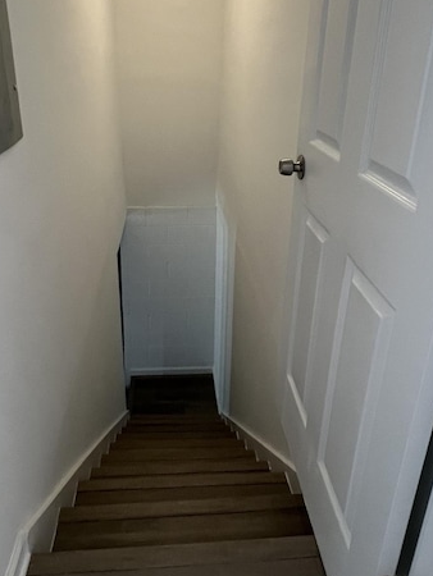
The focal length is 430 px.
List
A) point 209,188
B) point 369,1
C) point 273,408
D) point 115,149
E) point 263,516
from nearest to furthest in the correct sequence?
point 369,1 < point 263,516 < point 273,408 < point 115,149 < point 209,188

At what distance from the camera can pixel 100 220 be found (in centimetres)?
239

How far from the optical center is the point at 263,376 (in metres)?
2.36

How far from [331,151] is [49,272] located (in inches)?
38.0

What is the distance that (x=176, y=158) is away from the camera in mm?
3524

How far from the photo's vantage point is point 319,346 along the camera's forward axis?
121 centimetres

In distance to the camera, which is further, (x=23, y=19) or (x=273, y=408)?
(x=273, y=408)

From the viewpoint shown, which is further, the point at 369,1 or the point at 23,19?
the point at 23,19

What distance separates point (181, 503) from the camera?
1.72m

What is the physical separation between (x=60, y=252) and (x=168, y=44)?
7.49 feet

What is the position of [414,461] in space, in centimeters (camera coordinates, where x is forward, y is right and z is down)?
(84, 33, 28)

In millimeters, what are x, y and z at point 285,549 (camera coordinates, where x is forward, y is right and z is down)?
(1410, 182, 714)

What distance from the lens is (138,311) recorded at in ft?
13.8

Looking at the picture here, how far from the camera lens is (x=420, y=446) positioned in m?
0.82

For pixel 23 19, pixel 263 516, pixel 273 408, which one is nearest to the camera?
pixel 23 19

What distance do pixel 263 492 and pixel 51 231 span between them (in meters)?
1.25

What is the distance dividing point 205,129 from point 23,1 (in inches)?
98.5

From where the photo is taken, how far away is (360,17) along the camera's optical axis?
811mm

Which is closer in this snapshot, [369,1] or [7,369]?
[369,1]

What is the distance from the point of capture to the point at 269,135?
71.2 inches

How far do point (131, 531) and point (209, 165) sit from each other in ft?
9.10

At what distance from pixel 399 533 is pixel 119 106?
3.09 meters

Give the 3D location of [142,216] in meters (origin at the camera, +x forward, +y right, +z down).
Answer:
(3.77, -0.67, -0.66)
